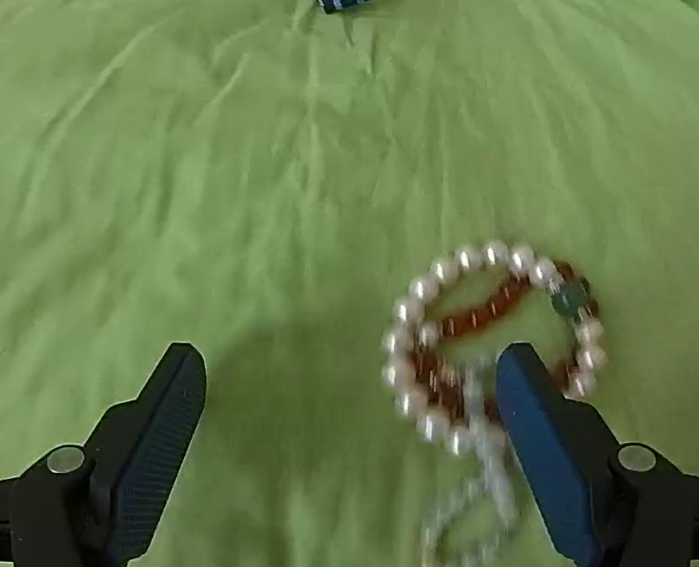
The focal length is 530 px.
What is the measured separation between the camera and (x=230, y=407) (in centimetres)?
13.3

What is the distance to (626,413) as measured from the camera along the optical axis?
15.2cm

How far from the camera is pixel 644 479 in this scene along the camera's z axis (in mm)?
69

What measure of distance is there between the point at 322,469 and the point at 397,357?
38mm

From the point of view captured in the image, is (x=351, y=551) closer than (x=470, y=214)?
Yes

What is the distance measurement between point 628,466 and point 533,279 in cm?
9.8

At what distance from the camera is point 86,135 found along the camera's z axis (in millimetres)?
152

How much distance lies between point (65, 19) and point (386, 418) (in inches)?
7.23

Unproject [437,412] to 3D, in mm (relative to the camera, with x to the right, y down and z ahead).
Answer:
(24, 36, 144)

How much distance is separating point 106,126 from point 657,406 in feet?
0.669

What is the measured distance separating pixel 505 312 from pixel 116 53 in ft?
0.524

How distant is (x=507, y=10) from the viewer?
0.700 feet

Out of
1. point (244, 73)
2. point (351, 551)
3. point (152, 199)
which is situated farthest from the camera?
point (244, 73)

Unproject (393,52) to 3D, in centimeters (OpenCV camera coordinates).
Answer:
(1.7, -8.7, 18.7)

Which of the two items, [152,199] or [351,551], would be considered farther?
[152,199]

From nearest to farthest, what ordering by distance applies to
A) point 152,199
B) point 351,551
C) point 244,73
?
1. point 351,551
2. point 152,199
3. point 244,73

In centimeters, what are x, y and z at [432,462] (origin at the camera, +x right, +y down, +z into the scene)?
(2.2, 5.0, 14.0)

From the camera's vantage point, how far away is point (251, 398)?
0.135 m

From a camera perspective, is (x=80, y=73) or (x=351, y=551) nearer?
(x=351, y=551)

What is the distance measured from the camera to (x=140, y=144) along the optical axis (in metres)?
0.154

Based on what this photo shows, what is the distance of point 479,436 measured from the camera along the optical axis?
14.4 cm

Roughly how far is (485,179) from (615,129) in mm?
73

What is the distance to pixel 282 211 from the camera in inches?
6.10
